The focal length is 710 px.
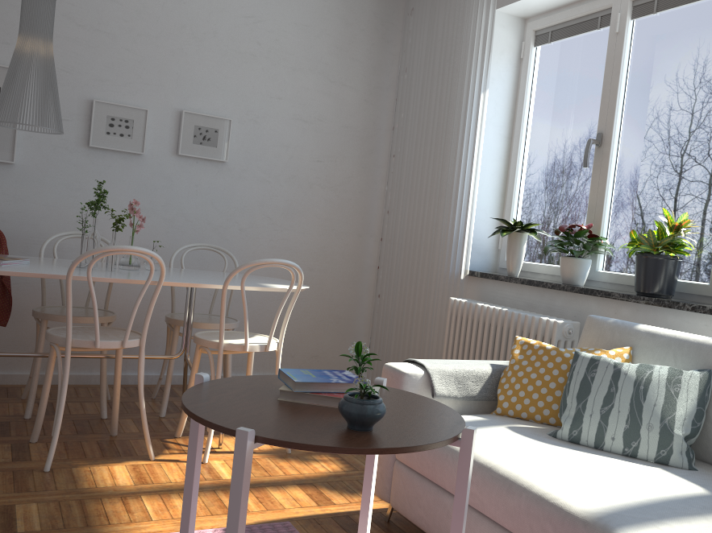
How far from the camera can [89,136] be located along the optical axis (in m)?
4.22

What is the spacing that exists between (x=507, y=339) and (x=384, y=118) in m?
2.17

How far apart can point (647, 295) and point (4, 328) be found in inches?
135

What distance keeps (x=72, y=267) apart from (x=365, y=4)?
303 centimetres

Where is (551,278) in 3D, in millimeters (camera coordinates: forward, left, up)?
(3842, -1061, -68)

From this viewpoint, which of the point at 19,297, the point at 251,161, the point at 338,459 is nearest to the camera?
the point at 338,459

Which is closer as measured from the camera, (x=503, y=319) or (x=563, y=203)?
(x=503, y=319)

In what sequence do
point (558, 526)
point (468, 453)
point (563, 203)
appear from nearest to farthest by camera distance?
point (468, 453)
point (558, 526)
point (563, 203)

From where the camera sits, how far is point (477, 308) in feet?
12.1

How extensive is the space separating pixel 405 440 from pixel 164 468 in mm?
1958

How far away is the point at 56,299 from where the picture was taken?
4.23 meters

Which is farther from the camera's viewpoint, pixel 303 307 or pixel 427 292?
pixel 303 307

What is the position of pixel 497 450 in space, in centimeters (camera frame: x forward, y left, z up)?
(217, -43, -56)

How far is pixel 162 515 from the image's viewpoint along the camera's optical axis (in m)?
2.54

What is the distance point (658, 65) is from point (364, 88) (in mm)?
2161

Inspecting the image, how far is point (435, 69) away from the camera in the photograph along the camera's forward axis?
449 cm

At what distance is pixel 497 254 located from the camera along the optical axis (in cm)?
427

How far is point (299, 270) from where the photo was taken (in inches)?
128

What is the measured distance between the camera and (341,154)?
4.96 metres

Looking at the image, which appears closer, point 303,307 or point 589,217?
point 589,217

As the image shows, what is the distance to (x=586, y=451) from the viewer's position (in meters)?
2.19

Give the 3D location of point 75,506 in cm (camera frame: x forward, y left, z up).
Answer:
(254, 99, -85)

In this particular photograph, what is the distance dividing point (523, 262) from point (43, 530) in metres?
2.76
